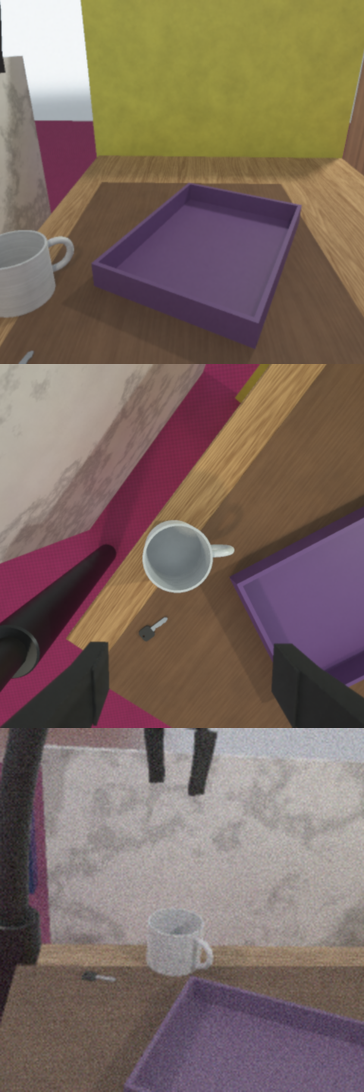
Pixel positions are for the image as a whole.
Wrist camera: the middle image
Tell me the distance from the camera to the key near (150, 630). 0.427 meters
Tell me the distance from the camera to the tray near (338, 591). 0.450 meters
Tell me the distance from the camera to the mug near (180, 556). 0.413 meters
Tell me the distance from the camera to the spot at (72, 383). 0.324 meters
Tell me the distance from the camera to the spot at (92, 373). 0.352 meters
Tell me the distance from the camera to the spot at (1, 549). 0.461 meters
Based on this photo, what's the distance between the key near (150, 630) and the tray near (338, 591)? 0.313 meters
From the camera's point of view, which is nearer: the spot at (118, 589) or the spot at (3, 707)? The spot at (118, 589)
